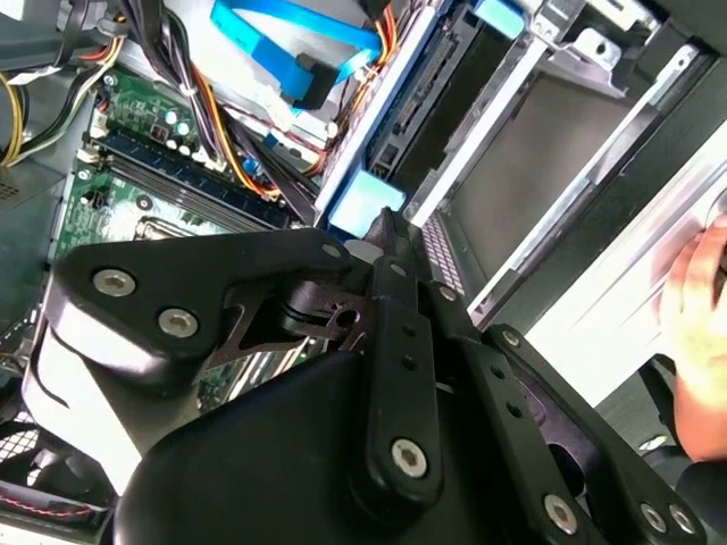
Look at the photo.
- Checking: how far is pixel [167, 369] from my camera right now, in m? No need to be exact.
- 0.07 meters.
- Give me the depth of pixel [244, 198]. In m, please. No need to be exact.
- 0.32 meters.
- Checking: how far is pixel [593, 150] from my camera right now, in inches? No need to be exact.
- 8 inches.
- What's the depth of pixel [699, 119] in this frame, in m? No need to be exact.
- 0.15 meters.
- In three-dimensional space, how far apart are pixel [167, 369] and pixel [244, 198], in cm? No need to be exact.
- 26 centimeters.
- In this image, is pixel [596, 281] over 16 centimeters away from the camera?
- Yep.
